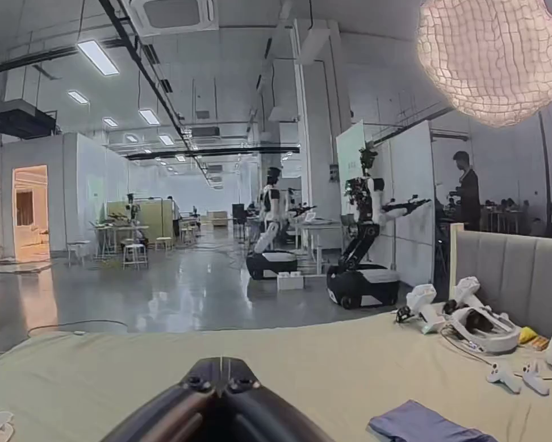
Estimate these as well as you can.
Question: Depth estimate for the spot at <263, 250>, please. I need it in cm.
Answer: Roughly 451.8 centimetres from the viewpoint.

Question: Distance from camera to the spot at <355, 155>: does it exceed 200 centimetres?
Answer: yes

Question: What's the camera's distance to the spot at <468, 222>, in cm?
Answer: That's 404.1 centimetres.

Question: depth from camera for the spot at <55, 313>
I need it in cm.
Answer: Its depth is about 267.8 centimetres.

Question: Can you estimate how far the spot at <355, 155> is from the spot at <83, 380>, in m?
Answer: Looks like 4.272 metres.

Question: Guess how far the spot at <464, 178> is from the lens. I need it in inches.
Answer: Somewhere near 167.4 inches.

